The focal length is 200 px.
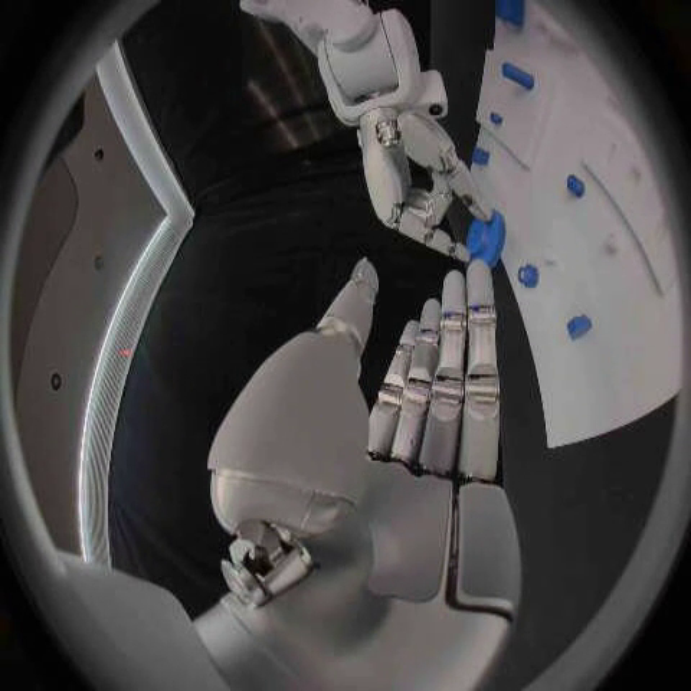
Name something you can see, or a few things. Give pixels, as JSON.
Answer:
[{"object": "gear", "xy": [488, 238]}]

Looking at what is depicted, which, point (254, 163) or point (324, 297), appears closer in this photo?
point (324, 297)

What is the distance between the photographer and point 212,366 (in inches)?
27.04

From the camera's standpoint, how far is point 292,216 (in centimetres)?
96.8

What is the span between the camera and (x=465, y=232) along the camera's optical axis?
13.23 inches

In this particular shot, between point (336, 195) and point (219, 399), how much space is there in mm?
1029

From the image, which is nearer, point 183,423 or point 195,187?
point 183,423

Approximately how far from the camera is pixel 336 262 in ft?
2.654

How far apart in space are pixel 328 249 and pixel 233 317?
0.491 meters

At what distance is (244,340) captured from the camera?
2.350 ft

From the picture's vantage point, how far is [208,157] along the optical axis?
2.827 ft

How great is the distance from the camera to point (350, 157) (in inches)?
42.94

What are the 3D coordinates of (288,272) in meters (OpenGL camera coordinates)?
(-0.271, 0.260, -0.818)

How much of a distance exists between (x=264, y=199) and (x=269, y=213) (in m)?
0.182

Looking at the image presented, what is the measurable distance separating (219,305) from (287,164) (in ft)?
2.952

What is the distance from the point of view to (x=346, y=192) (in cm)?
100.2

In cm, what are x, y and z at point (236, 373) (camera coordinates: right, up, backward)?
(-43.2, -8.6, -66.7)
